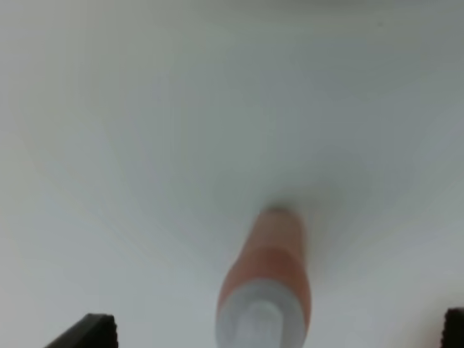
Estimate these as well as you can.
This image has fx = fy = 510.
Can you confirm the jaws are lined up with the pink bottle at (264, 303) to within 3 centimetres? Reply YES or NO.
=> YES
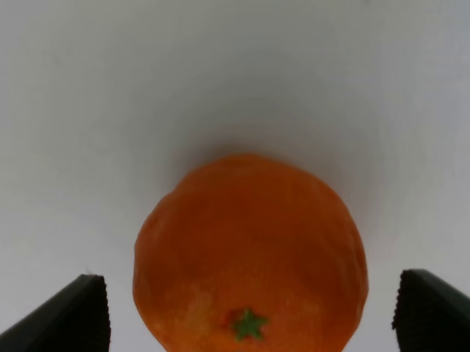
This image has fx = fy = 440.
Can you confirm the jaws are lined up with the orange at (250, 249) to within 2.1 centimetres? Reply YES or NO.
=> YES
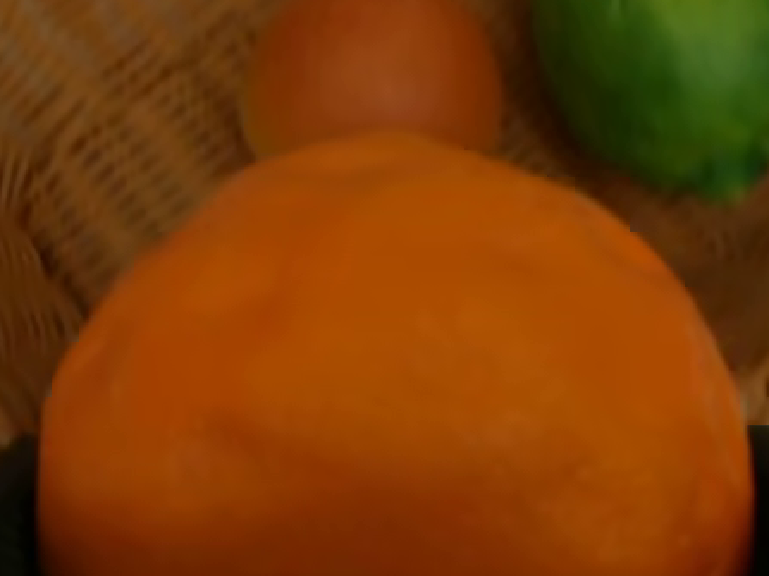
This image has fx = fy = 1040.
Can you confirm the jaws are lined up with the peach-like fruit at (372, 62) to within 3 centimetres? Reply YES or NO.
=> YES
